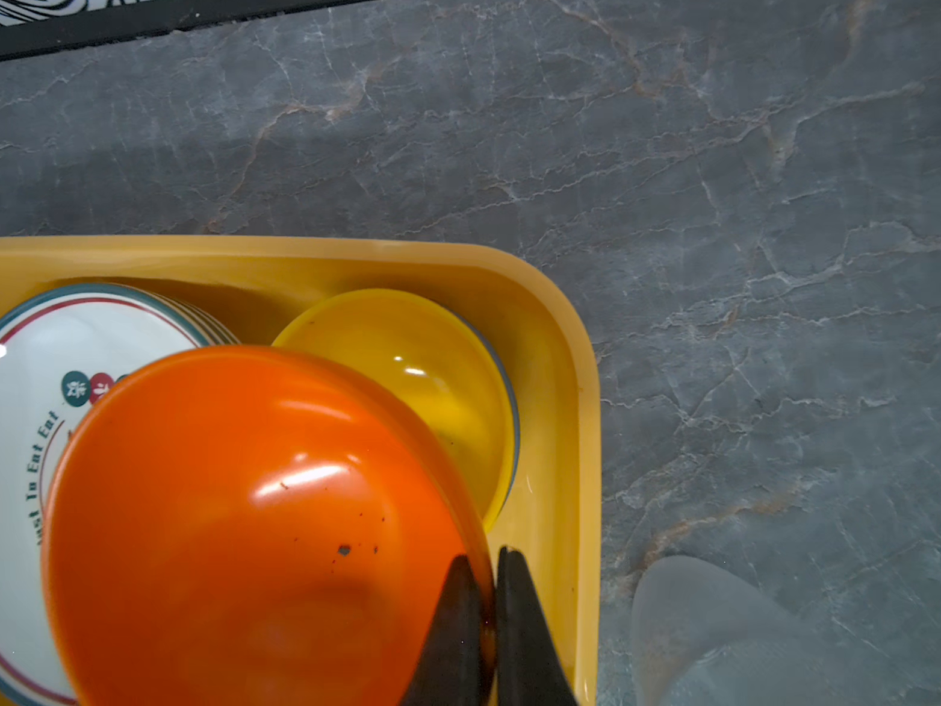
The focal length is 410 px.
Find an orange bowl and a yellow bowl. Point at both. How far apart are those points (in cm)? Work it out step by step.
Orange bowl: at (262, 518), depth ≈ 11.9 cm
Yellow bowl: at (386, 333), depth ≈ 17.6 cm
Gap across the image ≈ 5.7 cm
Depth gap = 17.6 − 11.9 = 5.7 cm
Distance = √(gap across the image² + depth gap²) = √(5.7² + 5.7²) = 8.1 cm
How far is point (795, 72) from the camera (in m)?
0.206
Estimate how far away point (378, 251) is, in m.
0.154
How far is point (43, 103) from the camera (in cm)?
26.7
